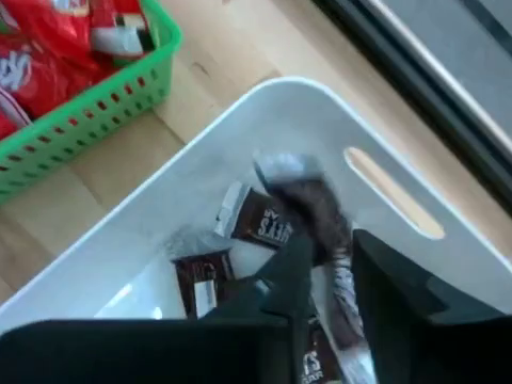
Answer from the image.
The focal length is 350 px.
Q1. Tell me the sideways distance I'd have to cover to line up with the green bin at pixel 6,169. [inches] Round it. Use signs: + is left.
A1. 6

Q2. In the gripper's camera frame: up or down to point at the dark brown chocolate bar at pixel 204,270?
A2. down

Q3. For this image, determine the depth of the dark brown chocolate bar at pixel 204,270. [inches] Round it.
A3. 7

Q4. fingertips to the green bin, forward component along the tool axis only, in inches? Round it.
A4. 2

Q5. The dark brown chocolate bar at pixel 204,270 on the left side of the tool? Return a boolean.
A5. True

